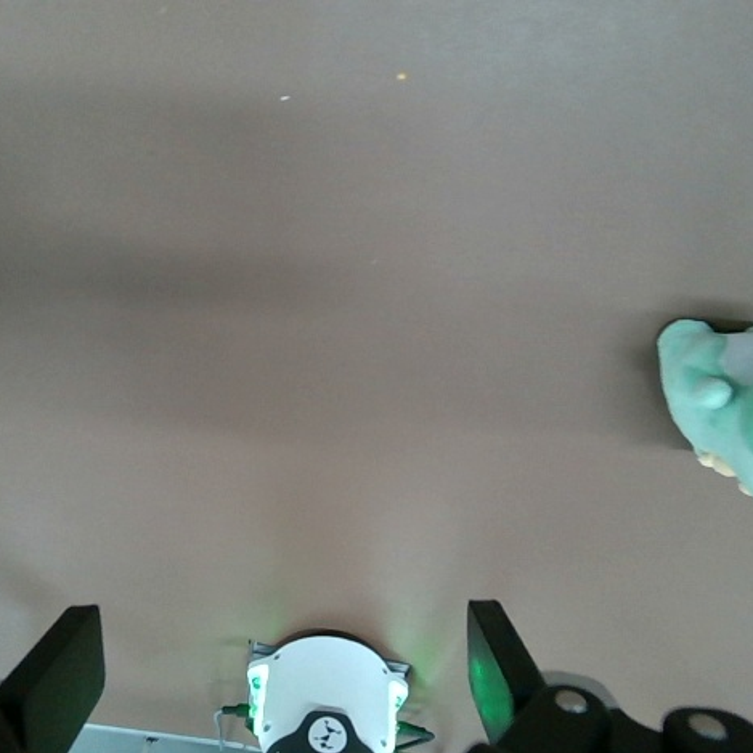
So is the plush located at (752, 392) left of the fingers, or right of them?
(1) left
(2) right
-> 2
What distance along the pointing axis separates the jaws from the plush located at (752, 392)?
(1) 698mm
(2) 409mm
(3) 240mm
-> 3
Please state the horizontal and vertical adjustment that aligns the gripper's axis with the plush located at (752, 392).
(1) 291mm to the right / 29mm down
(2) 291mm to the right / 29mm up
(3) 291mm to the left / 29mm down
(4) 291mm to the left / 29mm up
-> 2
